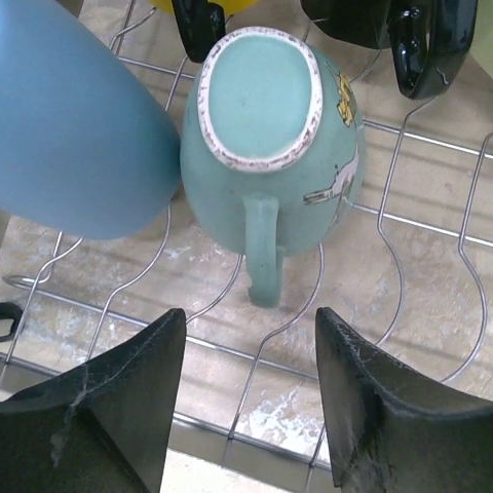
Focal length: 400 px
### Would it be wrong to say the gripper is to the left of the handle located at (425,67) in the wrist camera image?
no

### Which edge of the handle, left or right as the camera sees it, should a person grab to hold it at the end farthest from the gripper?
right

